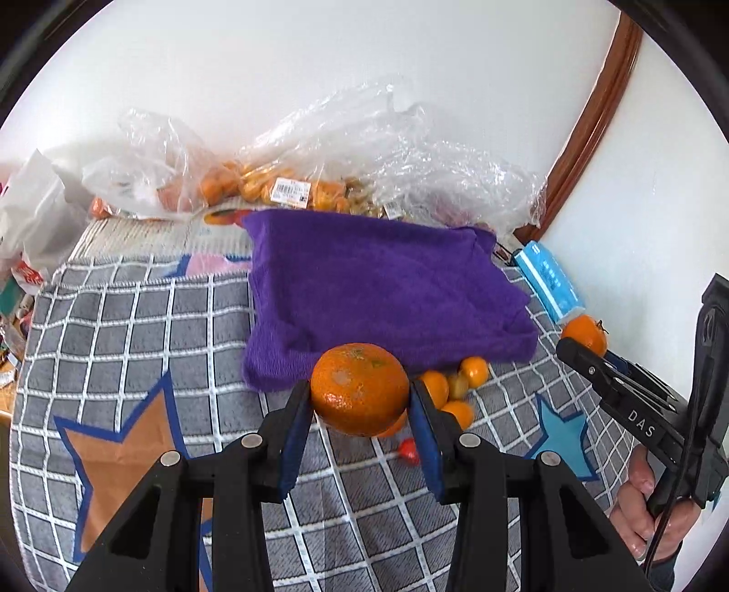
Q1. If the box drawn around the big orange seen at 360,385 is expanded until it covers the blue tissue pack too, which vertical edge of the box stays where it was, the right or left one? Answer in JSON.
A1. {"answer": "left"}

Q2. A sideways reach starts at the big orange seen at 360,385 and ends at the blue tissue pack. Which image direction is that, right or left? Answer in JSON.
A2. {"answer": "right"}

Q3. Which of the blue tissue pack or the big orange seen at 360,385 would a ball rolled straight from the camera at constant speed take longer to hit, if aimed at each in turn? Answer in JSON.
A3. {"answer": "the blue tissue pack"}

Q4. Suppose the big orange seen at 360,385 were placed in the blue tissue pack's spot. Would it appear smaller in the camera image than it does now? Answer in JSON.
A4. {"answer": "yes"}

